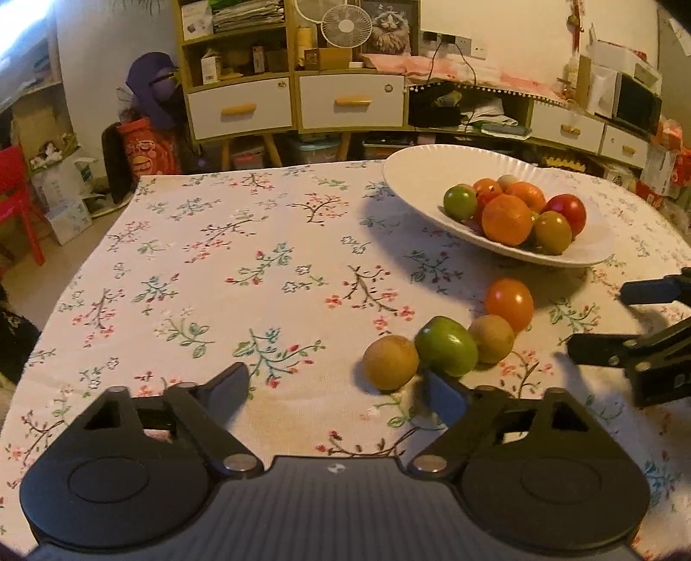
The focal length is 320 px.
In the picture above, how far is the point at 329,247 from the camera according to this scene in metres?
0.24

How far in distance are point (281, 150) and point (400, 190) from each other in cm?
104.9

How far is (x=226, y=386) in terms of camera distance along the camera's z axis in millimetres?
120

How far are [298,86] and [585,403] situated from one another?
3.639 ft

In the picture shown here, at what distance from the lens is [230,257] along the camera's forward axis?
23.2cm

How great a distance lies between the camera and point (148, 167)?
104.0cm

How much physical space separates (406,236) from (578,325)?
0.473ft

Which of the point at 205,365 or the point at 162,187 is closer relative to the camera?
the point at 205,365

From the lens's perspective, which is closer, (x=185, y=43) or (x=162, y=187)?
(x=162, y=187)

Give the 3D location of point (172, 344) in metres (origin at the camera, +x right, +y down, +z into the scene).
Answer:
(-0.097, 0.029, 0.173)

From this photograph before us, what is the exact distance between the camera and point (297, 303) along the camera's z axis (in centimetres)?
19.6

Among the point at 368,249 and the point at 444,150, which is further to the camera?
the point at 444,150

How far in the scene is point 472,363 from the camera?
0.14 metres

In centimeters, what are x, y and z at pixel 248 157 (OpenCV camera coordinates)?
(-32.9, -51.9, 109.7)

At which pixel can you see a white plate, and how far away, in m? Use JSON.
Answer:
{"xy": [415, 173], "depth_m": 0.267}

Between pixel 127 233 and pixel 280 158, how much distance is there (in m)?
0.98

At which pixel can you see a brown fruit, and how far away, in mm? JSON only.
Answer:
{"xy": [391, 363], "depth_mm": 143}

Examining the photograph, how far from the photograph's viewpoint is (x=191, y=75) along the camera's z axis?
2.796 ft

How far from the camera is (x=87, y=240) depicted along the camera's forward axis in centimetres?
92.8

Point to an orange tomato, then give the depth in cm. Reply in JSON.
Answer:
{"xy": [510, 304], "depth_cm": 16.3}
